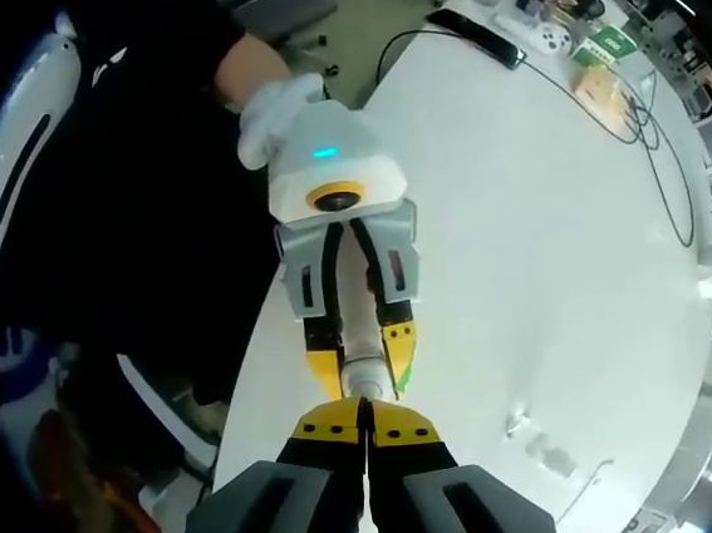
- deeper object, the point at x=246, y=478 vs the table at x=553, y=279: table at x=553, y=279
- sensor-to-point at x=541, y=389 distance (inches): 9
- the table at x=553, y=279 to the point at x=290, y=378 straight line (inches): 11
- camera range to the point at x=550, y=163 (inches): 10
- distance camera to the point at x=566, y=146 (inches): 10
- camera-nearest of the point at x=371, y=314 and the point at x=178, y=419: point at x=371, y=314
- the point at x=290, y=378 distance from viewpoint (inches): 9
